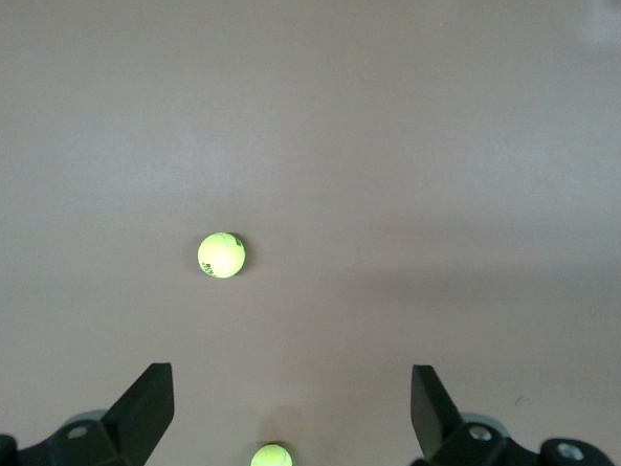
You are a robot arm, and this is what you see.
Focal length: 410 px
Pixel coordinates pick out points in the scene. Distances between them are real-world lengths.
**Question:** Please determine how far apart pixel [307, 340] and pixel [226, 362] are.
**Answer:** 13.8 centimetres

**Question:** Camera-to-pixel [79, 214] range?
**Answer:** 64.3 centimetres

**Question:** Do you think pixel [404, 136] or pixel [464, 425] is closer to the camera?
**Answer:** pixel [464, 425]

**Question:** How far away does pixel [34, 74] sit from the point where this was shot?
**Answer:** 62.0 centimetres

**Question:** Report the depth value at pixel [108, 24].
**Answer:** 61.2 centimetres

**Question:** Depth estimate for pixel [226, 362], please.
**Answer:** 66.9 centimetres

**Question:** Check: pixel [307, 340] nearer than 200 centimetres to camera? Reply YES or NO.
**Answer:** YES

